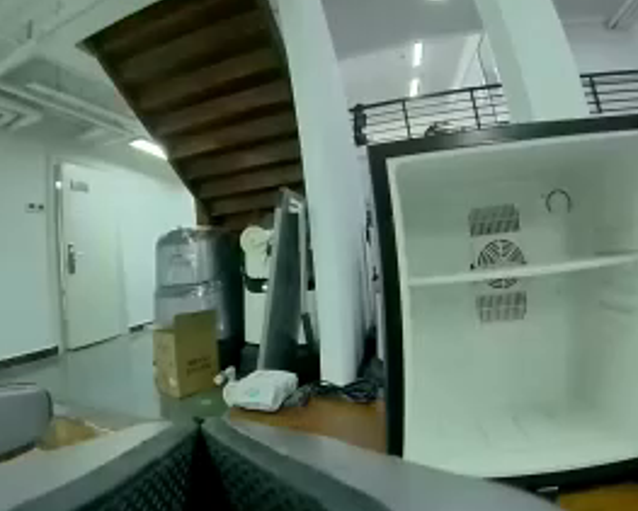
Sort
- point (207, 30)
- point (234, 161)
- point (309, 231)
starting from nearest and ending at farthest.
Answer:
point (309, 231) < point (207, 30) < point (234, 161)

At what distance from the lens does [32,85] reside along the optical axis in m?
2.563

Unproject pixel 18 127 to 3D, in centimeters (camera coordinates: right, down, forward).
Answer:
(-319.0, -145.2, 297.7)

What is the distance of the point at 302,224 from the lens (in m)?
1.846

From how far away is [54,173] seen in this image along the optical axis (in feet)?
11.850

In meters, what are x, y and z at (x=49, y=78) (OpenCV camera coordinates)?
(-2.590, -1.841, 2.789)

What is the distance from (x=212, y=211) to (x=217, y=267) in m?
1.559

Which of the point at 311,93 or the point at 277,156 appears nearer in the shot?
the point at 311,93

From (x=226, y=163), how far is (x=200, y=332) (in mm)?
1921

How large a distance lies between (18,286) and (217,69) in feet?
10.278

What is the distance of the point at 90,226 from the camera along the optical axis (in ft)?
13.700

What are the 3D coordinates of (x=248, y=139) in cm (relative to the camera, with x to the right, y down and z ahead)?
(-64.7, -114.4, 348.4)

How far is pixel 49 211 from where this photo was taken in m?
3.534

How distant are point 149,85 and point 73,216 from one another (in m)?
2.061

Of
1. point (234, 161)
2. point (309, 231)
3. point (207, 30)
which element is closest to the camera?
point (309, 231)

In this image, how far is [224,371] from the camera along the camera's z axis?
283.6cm

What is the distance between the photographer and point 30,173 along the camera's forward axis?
3.277 m

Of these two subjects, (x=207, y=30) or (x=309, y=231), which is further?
(x=207, y=30)

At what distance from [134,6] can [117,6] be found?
0.130m

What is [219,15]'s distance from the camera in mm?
2604

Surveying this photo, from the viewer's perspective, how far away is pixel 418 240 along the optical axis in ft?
2.338

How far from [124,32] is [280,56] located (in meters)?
1.359

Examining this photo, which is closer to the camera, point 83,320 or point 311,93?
point 311,93
